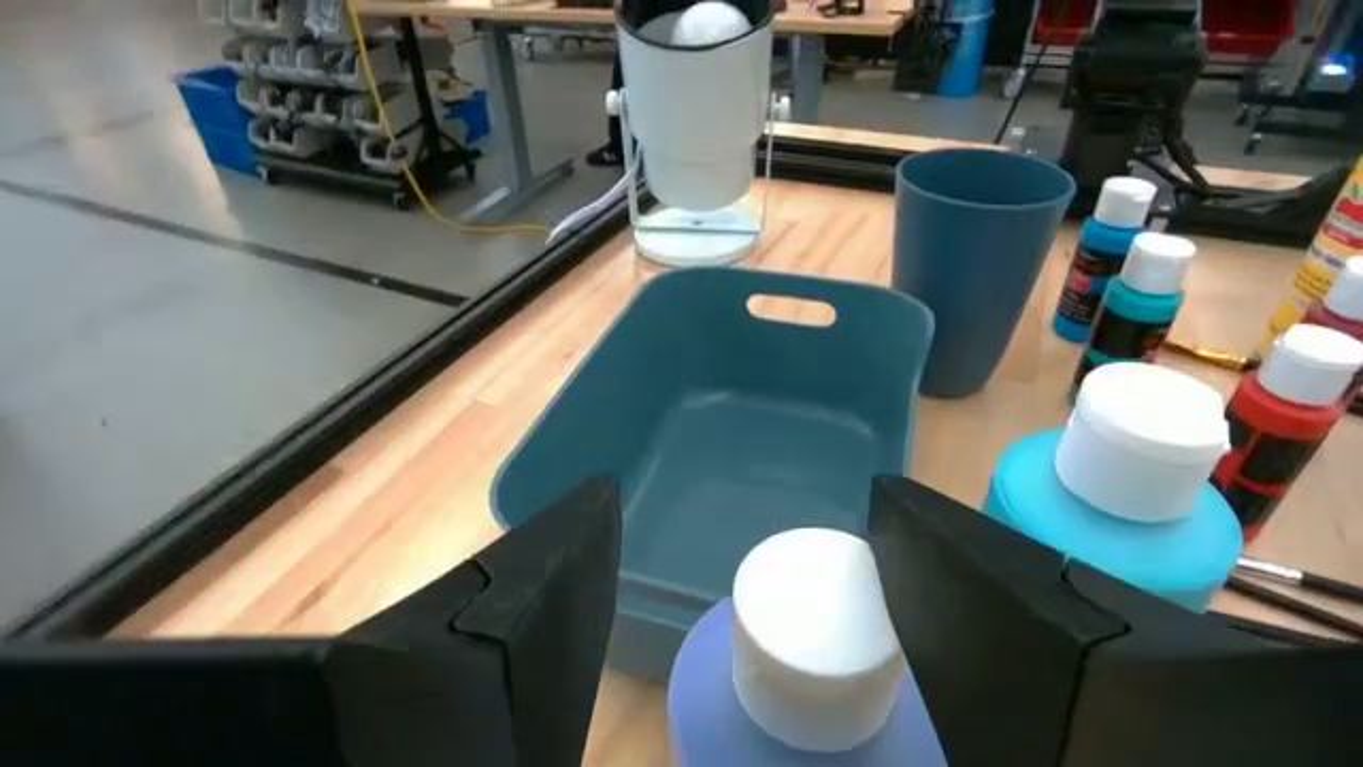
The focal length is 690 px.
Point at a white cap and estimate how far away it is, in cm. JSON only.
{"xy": [1142, 448], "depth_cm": 13.2}
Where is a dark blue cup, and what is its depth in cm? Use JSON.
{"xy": [972, 241], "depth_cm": 32.5}
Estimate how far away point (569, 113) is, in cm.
375.9
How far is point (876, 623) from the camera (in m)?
0.099
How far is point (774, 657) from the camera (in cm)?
9.6
